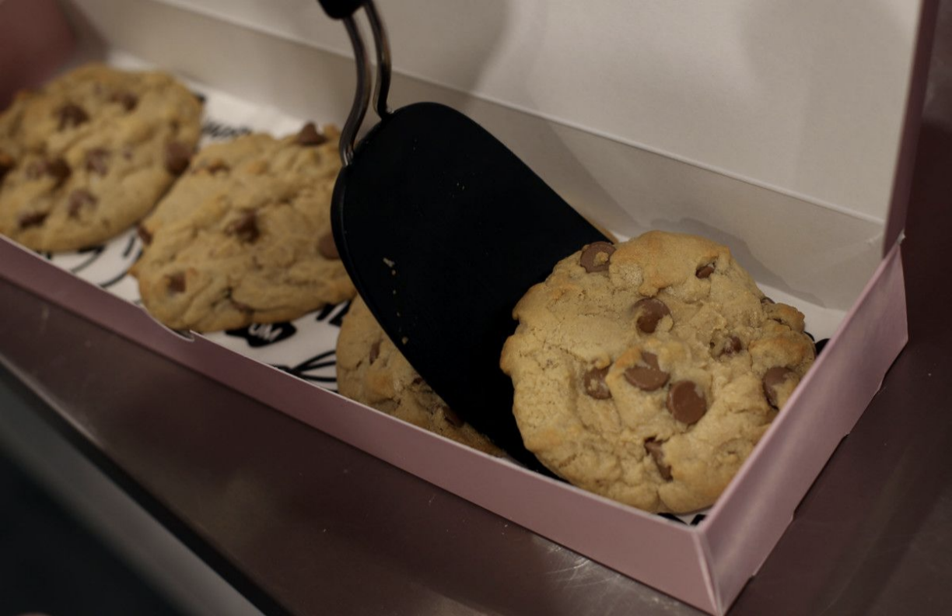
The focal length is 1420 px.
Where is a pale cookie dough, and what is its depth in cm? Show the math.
Location: (650, 369)
Opposite edges: (516, 394), (810, 340)
Size in the image = sqrt((810 - 516)^2 + (394 - 340)^2) = 299 px
Physical size: about 10.2 cm
Depth = focal length * physical size / size in the image = 1420 * 10.2 / 299 = 48.4 cm
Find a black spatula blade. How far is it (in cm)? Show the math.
Location: (451, 251)
Opposite edges: (414, 106), (514, 457)
Size in the image = sqrt((514 - 414)^2 + (457 - 106)^2) = 365 px
Physical size: about 13.2 cm
Depth = focal length * physical size / size in the image = 1420 * 13.2 / 365 = 51.4 cm
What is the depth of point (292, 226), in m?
0.628
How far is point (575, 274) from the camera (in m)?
0.520
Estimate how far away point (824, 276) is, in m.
0.531
